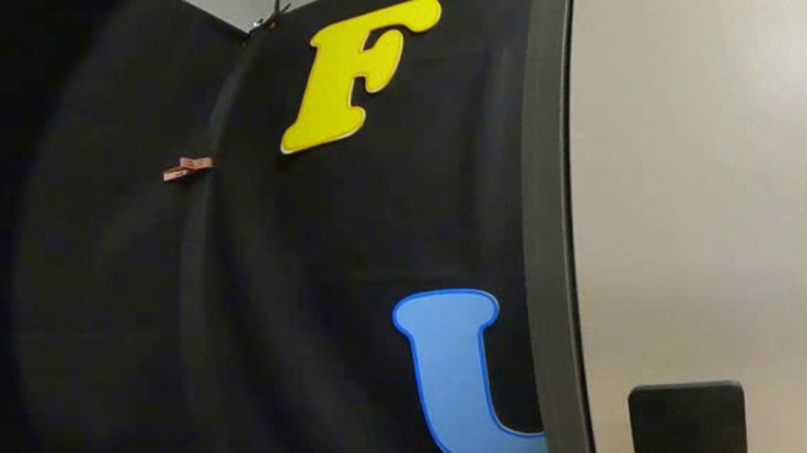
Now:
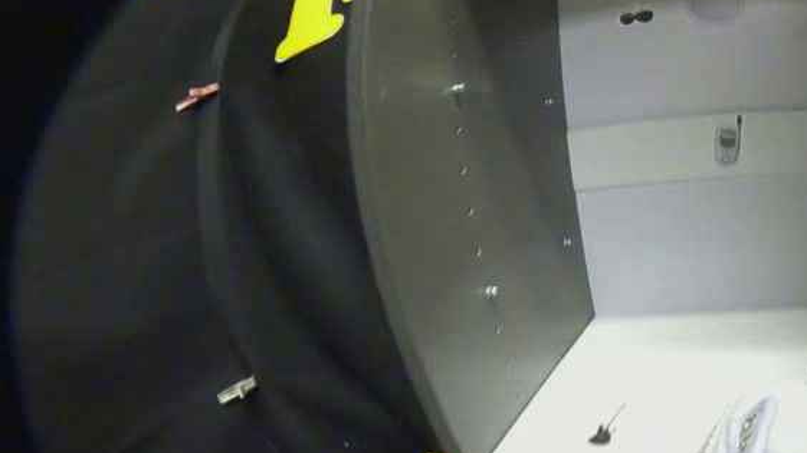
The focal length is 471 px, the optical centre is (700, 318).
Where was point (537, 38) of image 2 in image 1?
hidden
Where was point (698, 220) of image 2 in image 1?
hidden
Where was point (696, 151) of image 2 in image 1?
hidden
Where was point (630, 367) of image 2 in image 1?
out of view
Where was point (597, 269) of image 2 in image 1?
hidden
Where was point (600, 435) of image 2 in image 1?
out of view
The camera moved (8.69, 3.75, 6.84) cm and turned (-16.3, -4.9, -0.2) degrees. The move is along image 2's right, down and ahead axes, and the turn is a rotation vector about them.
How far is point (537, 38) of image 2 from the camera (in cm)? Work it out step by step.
Match in image 1: hidden, so can't triangulate
Depth by eye ≈ 34.8 cm
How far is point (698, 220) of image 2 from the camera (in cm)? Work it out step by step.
Match in image 1: hidden, so can't triangulate
Depth by eye ≈ 47.7 cm
